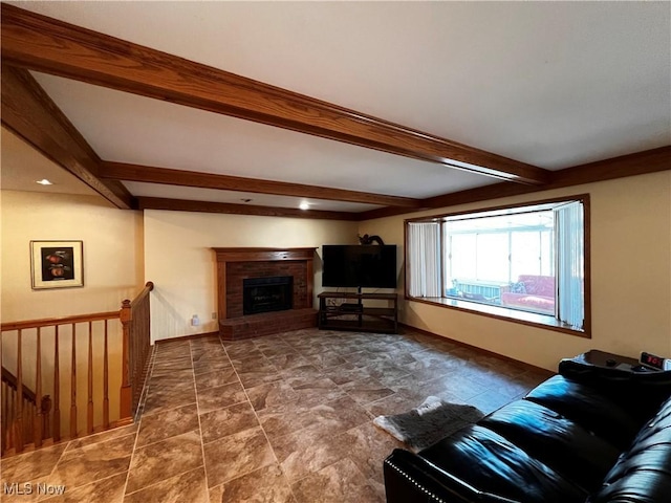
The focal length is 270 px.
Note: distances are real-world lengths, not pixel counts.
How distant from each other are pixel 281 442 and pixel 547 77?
2876mm

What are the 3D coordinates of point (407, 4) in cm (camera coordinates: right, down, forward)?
(25, -87, 97)

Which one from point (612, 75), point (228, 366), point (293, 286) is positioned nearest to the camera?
point (612, 75)

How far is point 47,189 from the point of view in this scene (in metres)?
3.68

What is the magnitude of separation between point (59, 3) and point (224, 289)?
14.1ft

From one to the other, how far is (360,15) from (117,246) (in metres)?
4.93

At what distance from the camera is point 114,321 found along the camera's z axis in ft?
14.0

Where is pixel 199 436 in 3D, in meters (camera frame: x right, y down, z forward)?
(-1.08, 1.47, 2.18)

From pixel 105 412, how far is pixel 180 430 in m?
0.66

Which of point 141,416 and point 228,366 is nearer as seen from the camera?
point 141,416

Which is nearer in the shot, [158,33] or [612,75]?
[158,33]

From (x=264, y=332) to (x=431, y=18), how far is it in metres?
4.73

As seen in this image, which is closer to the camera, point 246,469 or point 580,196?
point 246,469

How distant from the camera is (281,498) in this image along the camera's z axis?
5.35 feet

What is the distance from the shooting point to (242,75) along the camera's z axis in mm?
1387

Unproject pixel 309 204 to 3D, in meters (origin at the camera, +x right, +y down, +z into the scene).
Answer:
(-0.49, -0.88, 5.19)

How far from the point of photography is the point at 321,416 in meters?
2.45

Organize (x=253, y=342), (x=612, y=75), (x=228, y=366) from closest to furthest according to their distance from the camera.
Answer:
(x=612, y=75) → (x=228, y=366) → (x=253, y=342)

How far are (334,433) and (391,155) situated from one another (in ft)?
8.05

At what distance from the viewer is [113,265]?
14.1ft

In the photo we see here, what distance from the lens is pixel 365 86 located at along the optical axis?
146 centimetres

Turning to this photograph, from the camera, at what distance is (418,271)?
16.6ft

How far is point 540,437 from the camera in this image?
150cm
